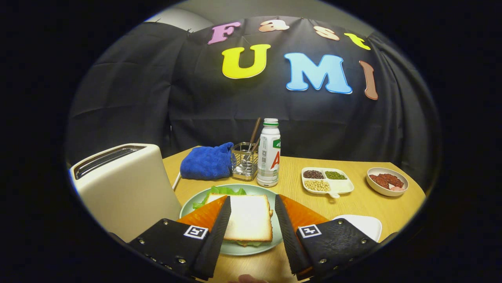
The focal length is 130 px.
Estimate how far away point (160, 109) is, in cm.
68.9
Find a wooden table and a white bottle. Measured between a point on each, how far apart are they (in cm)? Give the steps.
Wooden table: at (353, 204), depth ≈ 20.0 cm
White bottle: at (269, 155), depth ≈ 29.9 cm
Difference across the image ≈ 23.5 cm
Depth difference = 29.9 - 20.0 = 9.9 cm
Distance = √(difference across the image² + depth difference²) = √(23.5² + 9.9²) = 25.5 cm
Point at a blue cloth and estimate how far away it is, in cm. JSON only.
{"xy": [207, 161], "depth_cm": 35.5}
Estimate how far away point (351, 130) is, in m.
0.49
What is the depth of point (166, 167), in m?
0.39
